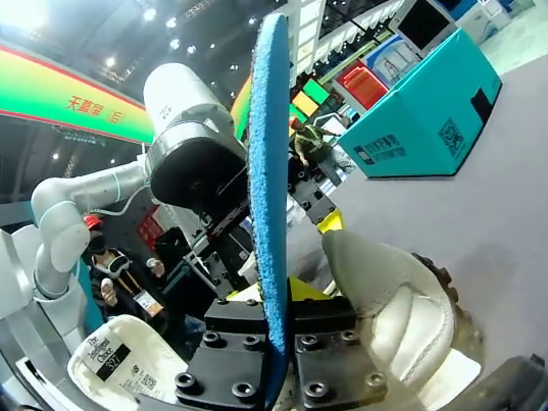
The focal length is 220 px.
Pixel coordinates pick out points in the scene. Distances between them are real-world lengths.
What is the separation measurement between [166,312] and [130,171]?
0.97 meters

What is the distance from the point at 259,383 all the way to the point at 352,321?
43mm

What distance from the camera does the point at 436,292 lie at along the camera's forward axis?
0.225 ft

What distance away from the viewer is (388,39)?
16.283ft

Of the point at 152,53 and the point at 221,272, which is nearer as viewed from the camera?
the point at 221,272

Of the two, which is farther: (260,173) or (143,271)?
(143,271)

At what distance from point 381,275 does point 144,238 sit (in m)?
6.17

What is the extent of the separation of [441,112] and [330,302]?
0.945ft

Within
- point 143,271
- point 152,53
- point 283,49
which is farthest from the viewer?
point 152,53

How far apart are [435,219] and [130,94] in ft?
21.62

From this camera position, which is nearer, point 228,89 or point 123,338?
point 123,338

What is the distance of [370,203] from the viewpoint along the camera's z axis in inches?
16.66

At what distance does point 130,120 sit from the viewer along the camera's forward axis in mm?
4696

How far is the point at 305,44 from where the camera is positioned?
6.11 m

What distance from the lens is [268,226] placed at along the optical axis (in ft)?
0.23

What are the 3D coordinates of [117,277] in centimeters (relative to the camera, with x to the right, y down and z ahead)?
(-98.9, 46.3, 105.2)

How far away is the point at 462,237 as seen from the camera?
0.475 feet

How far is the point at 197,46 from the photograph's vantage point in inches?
177.88

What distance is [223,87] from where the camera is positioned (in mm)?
6297

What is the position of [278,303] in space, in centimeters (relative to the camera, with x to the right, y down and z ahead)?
(0.1, 3.6, 7.4)

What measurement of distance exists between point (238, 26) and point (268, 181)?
22.800 ft

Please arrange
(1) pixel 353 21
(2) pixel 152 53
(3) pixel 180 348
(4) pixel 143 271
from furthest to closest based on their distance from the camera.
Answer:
1. (1) pixel 353 21
2. (2) pixel 152 53
3. (4) pixel 143 271
4. (3) pixel 180 348

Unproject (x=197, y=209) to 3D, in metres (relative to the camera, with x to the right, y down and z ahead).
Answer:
(-0.072, 0.004, 0.194)
